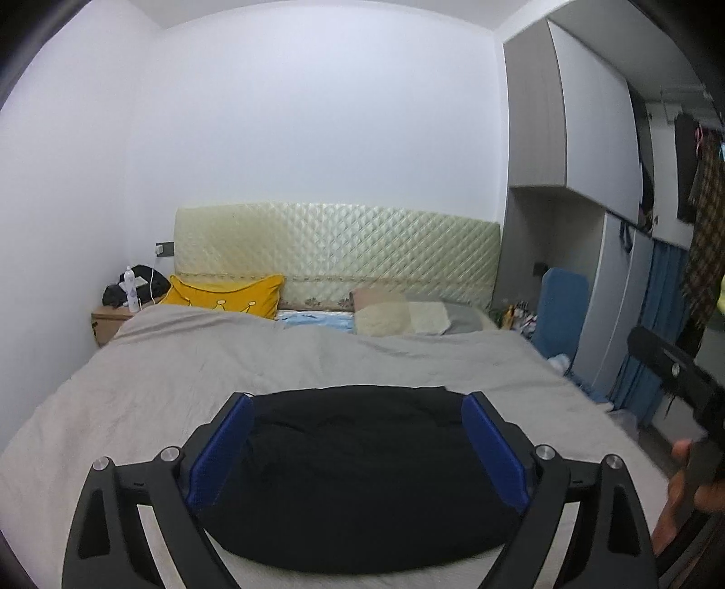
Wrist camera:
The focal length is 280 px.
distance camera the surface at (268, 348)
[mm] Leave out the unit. 886
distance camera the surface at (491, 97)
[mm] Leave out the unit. 1076
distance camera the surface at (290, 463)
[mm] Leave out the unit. 330
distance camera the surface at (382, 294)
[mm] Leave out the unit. 1264
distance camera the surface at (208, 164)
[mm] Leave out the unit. 1144
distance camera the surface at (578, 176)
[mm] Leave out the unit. 790
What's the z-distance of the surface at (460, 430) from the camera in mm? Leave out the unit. 418
